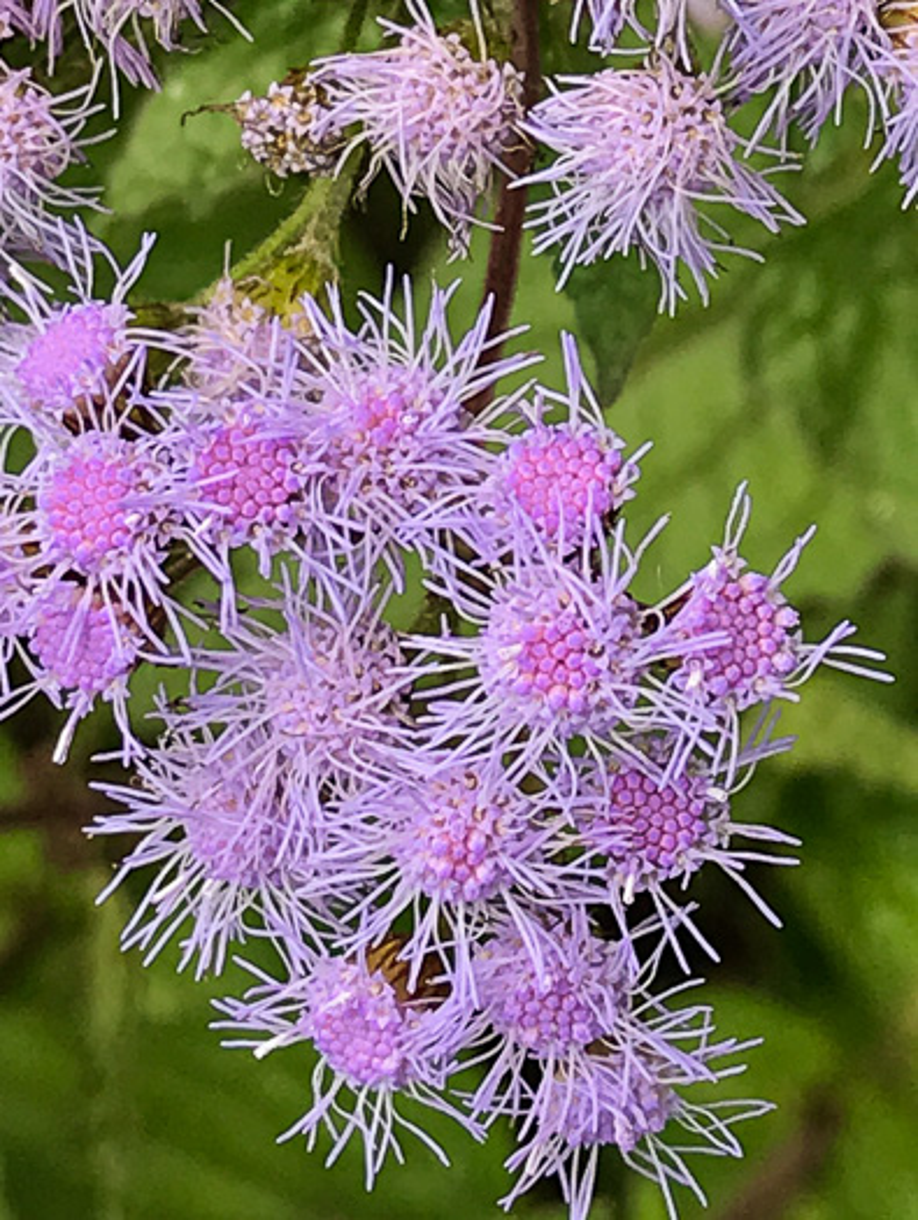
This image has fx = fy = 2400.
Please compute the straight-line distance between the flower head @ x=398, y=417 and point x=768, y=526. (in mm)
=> 42 mm
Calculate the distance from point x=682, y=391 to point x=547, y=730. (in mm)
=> 44 mm
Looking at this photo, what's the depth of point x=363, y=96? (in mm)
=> 103 mm
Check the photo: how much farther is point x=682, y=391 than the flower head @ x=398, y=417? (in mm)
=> 36 mm
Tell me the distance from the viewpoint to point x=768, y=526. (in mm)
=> 134 mm
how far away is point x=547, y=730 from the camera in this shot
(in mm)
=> 94 mm
